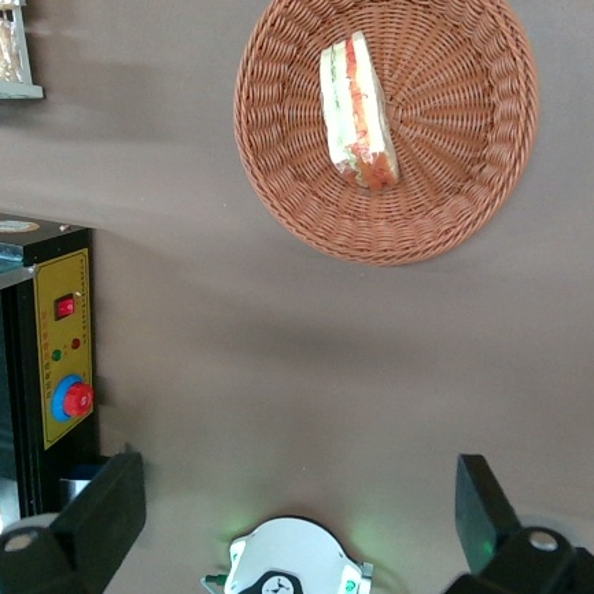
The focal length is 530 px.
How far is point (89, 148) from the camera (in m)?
0.63
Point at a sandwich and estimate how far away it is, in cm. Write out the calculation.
Location: (357, 111)
Endpoints: (338, 42), (369, 189)
Size in the image = √((369 − 338)² + (189 − 42)²) = 150 px
Physical size ≈ 14.2 cm
Depth = focal length × physical size / size in the image = 530 × 14.2 / 150 = 50.2 cm
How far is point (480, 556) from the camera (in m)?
0.12
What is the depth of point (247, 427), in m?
0.70
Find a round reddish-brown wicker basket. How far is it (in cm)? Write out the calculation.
Location: (450, 203)
Endpoints: (233, 111), (537, 111)
Size in the image = 537 − 233 = 304 px
Physical size ≈ 29.3 cm
Depth = focal length × physical size / size in the image = 530 × 29.3 / 304 = 51.1 cm
